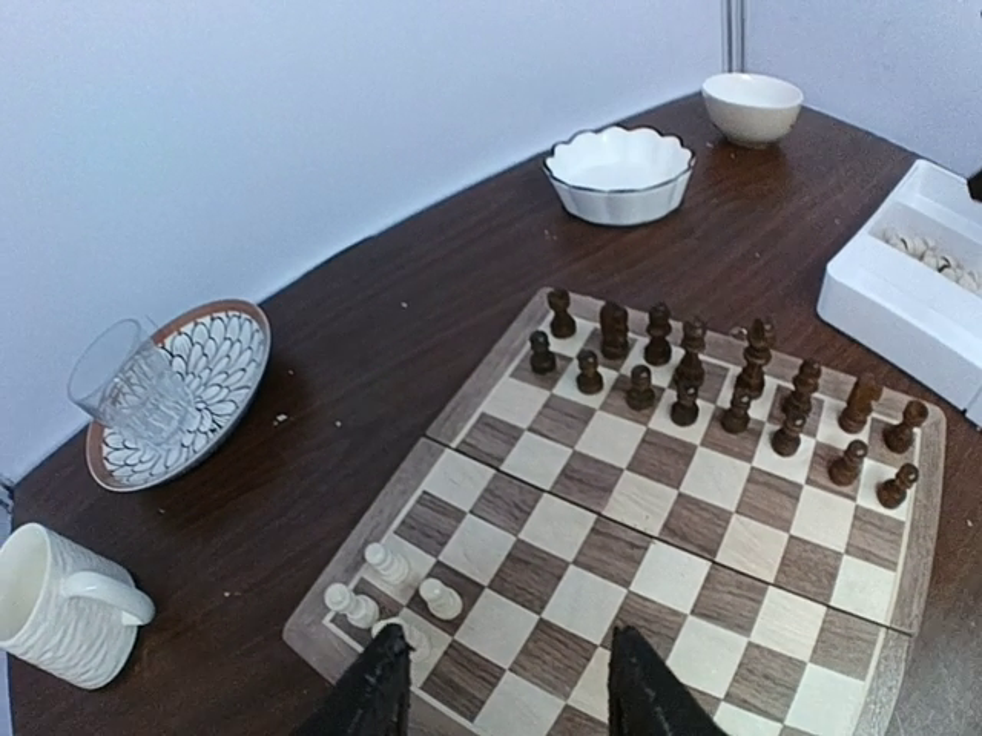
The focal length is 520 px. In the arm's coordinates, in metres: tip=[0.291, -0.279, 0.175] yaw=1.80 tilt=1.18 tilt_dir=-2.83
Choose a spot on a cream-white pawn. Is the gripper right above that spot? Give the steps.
Cream-white pawn: pixel (445, 604)
Going straight down, the gripper lands at: (568, 715)
Offset right in the picture: about -0.053 m
Offset up in the picture: about 0.050 m
Picture right, in the arm's axes = (cos(yaw), sin(yaw)) = (cos(1.80), sin(1.80)) = (-0.227, 0.974)
Picture up, in the arm's axes = (-sin(yaw), cos(yaw)) = (-0.974, -0.227)
Move = offset right * picture right + offset up * picture up = -0.053 * (-0.227, 0.974) + 0.050 * (-0.974, -0.227) = (-0.037, -0.063) m
Target = tip + move = (0.291, -0.279) + (-0.037, -0.063) = (0.254, -0.342) m
Length of the move = sqrt((-0.037)^2 + (-0.063)^2) = 0.073 m
Lined up (within 0.02 m)? 0.073 >= 0.02, so no
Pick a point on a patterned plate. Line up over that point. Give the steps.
Patterned plate: pixel (217, 344)
Going straight down, the gripper lands at: (568, 715)
Offset right in the picture: about -0.306 m
Offset up in the picture: about 0.295 m
Picture right, in the arm's axes = (cos(yaw), sin(yaw)) = (cos(1.80), sin(1.80)) = (-0.227, 0.974)
Picture up, in the arm's axes = (-sin(yaw), cos(yaw)) = (-0.974, -0.227)
Move = offset right * picture right + offset up * picture up = -0.306 * (-0.227, 0.974) + 0.295 * (-0.974, -0.227) = (-0.218, -0.365) m
Target = tip + move = (0.291, -0.279) + (-0.218, -0.365) = (0.073, -0.644) m
Length of the move = sqrt((-0.218)^2 + (-0.365)^2) = 0.425 m
Lined up before the move (within 0.02 m)? 0.425 >= 0.02, so no
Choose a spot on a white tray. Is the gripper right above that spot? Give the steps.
White tray: pixel (881, 298)
Going straight down, the gripper lands at: (568, 715)
Offset right in the picture: about 0.229 m
Offset up in the picture: about 0.205 m
Picture right, in the arm's axes = (cos(yaw), sin(yaw)) = (cos(1.80), sin(1.80)) = (-0.227, 0.974)
Picture up, in the arm's axes = (-sin(yaw), cos(yaw)) = (-0.974, -0.227)
Move = offset right * picture right + offset up * picture up = 0.229 * (-0.227, 0.974) + 0.205 * (-0.974, -0.227) = (-0.252, 0.177) m
Target = tip + move = (0.291, -0.279) + (-0.252, 0.177) = (0.039, -0.102) m
Length of the move = sqrt((-0.252)^2 + 0.177^2) = 0.308 m
Lined up (within 0.02 m)? 0.308 >= 0.02, so no
